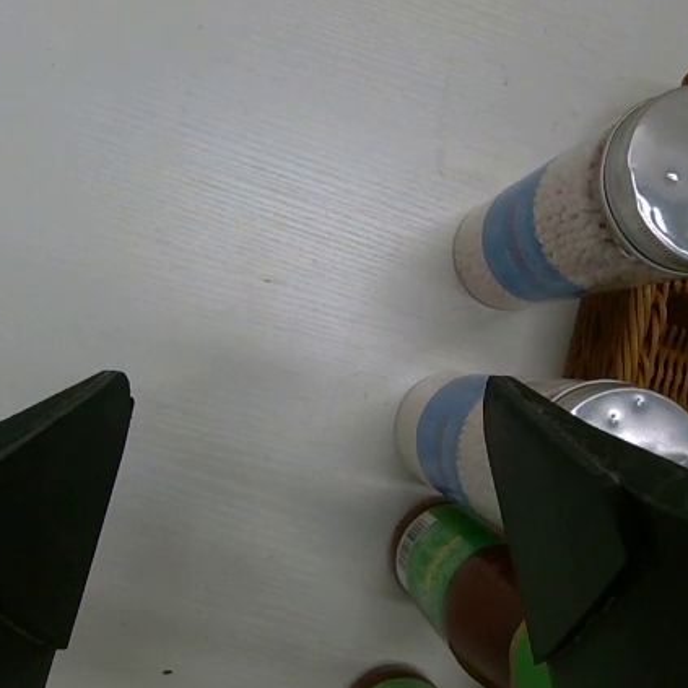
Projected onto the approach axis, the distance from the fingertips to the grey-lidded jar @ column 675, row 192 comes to 7 centimeters.
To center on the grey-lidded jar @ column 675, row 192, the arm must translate right.
